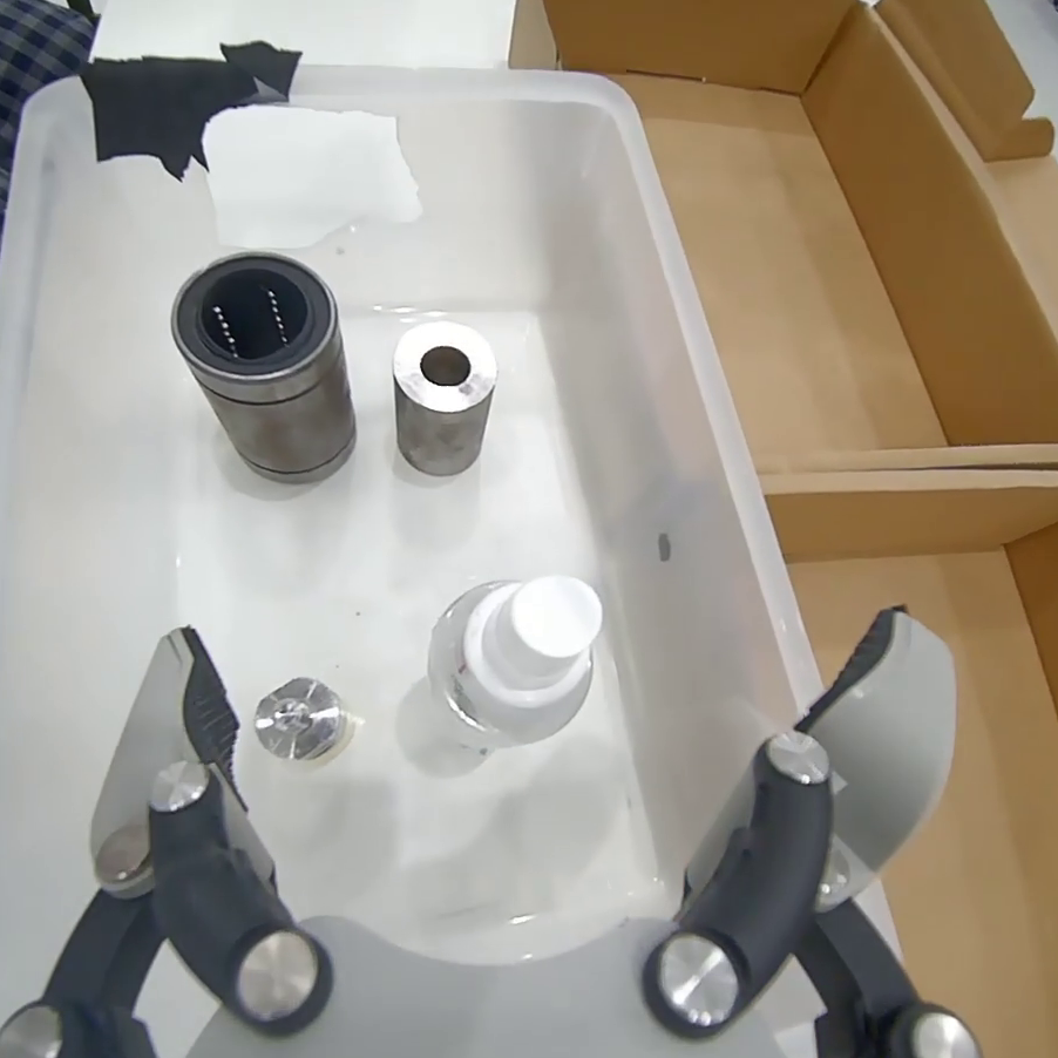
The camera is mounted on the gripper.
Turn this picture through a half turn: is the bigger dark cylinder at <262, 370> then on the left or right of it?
right
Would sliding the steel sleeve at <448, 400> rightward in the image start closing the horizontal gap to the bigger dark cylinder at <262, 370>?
no
